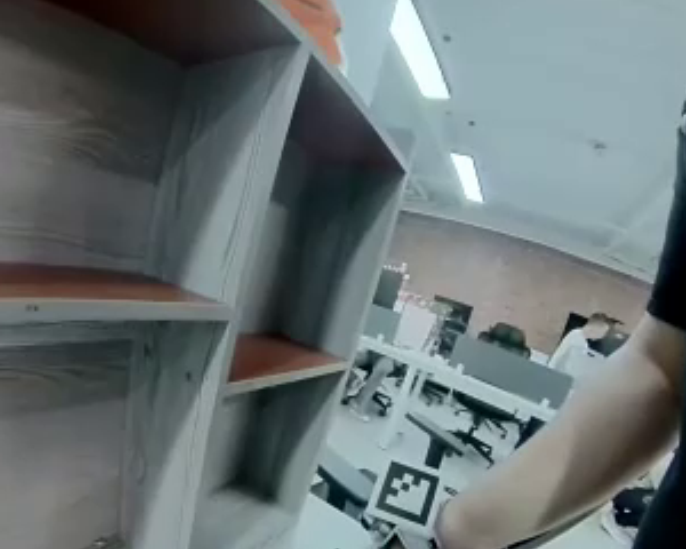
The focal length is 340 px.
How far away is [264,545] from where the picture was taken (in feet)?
1.251

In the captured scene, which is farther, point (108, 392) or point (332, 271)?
point (332, 271)

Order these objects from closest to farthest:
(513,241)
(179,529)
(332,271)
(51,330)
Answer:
(51,330) < (179,529) < (332,271) < (513,241)

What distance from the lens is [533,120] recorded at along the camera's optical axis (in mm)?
2928

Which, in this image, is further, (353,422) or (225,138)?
(353,422)

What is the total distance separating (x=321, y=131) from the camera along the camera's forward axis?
0.410 meters

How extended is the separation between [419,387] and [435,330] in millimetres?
657

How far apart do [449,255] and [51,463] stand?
189.74 inches

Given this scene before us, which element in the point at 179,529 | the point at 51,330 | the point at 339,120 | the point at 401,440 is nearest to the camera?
the point at 51,330

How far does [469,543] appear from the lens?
10.03 inches

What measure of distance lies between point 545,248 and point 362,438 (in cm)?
345.2

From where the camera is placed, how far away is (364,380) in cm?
328.1

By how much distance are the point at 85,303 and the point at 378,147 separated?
35.5 centimetres

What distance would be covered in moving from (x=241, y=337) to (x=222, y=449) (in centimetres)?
20.3

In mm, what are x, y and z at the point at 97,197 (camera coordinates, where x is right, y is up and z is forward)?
(-201, 77, 257)

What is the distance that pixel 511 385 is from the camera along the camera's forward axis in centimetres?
217.8

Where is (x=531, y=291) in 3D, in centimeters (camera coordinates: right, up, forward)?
(239.7, -11.7, 430.1)

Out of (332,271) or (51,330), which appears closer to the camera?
(51,330)

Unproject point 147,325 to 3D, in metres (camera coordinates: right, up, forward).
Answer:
(-0.184, -0.041, 0.293)

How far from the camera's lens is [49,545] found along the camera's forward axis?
0.209 meters

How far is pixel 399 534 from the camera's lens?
0.812 feet

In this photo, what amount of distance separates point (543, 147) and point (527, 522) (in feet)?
12.374

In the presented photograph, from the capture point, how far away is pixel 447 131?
3.672m
